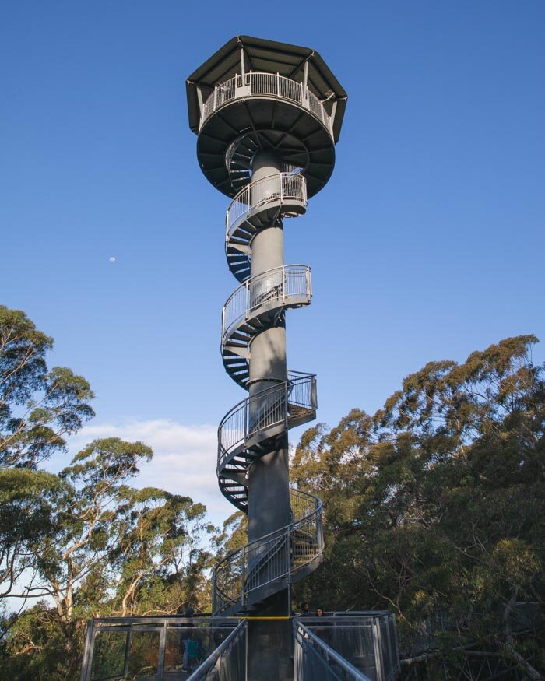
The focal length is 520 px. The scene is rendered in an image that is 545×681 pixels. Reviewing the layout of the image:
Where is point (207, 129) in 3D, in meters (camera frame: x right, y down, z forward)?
(-2.01, -6.53, 16.05)

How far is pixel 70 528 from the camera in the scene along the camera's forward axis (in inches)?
974

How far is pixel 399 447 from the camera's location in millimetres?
27781

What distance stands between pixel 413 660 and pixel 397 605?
3.21 meters

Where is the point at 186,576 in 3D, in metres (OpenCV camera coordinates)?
(-5.18, 14.19, 31.20)

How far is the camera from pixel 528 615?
46.3 ft

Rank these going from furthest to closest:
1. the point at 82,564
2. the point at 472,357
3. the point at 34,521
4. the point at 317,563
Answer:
the point at 472,357, the point at 82,564, the point at 34,521, the point at 317,563

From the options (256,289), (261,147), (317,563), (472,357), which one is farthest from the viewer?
(472,357)

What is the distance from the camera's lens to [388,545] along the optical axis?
18062 mm

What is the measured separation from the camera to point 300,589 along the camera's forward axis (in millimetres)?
22828

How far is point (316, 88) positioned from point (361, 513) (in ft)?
56.7

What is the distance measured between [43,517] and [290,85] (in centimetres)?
1793

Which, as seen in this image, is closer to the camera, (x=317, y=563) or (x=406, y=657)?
(x=317, y=563)

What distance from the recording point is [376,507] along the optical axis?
926 inches

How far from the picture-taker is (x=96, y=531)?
2645 centimetres

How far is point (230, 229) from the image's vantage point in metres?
14.8

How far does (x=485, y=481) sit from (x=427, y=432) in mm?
9093

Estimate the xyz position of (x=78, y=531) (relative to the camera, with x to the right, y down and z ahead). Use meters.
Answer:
(-9.36, 9.23, 24.98)

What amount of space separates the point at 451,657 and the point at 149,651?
343 inches

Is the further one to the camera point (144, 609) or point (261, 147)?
point (144, 609)

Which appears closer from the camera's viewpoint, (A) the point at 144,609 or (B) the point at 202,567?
(A) the point at 144,609

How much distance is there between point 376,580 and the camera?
2041cm

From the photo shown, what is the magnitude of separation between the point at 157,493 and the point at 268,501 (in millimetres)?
20199
